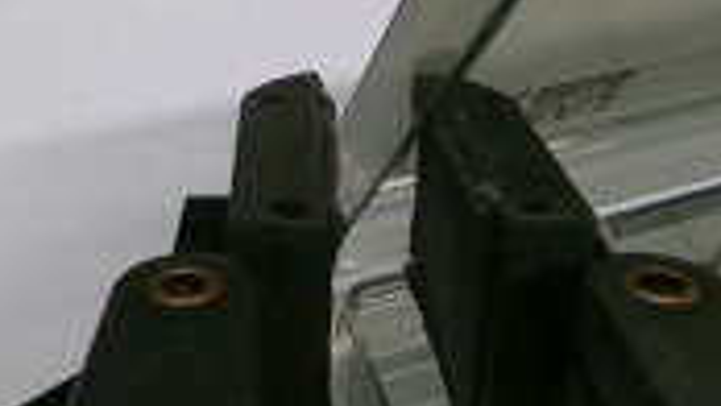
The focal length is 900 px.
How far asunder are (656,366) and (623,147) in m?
0.107

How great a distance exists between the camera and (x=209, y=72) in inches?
8.45

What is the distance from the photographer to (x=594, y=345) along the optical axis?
0.076 meters

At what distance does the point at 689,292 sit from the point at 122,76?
16.1 centimetres

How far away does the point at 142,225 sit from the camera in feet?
0.622

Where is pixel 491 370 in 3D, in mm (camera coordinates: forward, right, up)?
(89, 12, -16)

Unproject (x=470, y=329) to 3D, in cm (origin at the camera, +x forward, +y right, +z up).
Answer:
(9.1, 1.1, -1.2)

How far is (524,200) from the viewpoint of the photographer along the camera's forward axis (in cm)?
8.7

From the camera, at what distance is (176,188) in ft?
0.643

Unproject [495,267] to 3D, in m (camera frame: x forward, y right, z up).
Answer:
(0.085, 0.012, -0.006)

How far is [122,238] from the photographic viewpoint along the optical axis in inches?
7.37

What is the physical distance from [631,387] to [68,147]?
6.13 inches

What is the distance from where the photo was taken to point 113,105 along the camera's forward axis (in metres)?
0.205

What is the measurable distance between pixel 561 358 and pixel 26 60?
16.2 centimetres

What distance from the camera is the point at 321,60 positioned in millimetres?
223

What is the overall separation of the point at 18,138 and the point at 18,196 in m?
0.015

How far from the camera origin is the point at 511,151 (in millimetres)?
96
